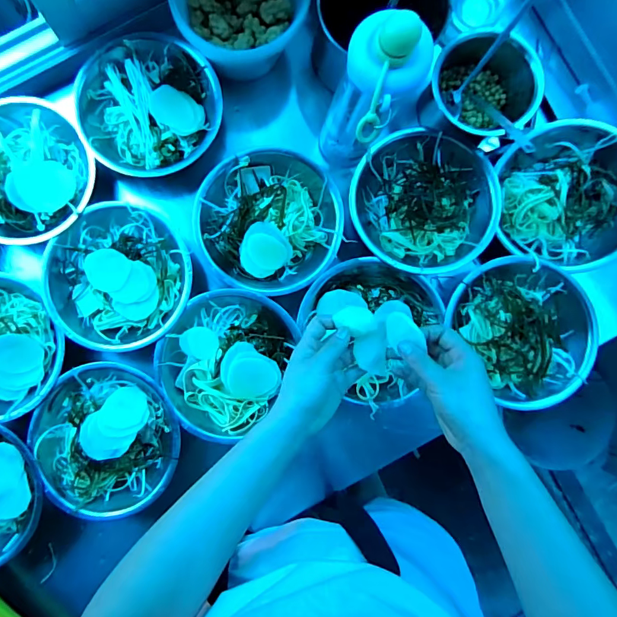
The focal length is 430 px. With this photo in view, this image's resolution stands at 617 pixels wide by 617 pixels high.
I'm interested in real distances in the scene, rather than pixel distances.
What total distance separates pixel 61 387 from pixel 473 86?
681mm

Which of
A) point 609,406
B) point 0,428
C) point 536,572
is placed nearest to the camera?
point 536,572

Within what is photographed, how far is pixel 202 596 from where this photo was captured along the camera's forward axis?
0.340 m

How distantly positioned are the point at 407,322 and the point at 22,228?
0.488m

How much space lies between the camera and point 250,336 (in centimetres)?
54.9

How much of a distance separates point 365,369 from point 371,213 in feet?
0.794

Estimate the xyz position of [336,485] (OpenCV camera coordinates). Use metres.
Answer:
(0.033, 0.251, 0.631)

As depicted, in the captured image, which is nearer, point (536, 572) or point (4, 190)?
point (536, 572)

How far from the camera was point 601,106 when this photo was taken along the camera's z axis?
25.80 inches

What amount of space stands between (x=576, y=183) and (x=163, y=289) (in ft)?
1.785

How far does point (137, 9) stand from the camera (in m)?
0.559

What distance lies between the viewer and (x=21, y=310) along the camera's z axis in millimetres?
517

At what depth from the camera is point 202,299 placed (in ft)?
1.778

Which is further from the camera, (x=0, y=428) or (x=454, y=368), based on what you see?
(x=0, y=428)

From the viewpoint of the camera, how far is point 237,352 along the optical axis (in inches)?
21.29

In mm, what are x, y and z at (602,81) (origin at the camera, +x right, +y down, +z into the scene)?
(390, -309, 640)

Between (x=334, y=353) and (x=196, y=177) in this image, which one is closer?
(x=334, y=353)

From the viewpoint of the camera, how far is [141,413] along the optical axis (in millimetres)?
530

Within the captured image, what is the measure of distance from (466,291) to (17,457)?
613mm

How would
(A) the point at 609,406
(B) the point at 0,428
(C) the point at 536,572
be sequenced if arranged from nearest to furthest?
(C) the point at 536,572
(B) the point at 0,428
(A) the point at 609,406

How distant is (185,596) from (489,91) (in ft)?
2.259

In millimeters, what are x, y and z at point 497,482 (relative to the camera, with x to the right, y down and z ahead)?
(152, 143, 387)

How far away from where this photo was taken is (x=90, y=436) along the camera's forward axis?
0.509 m
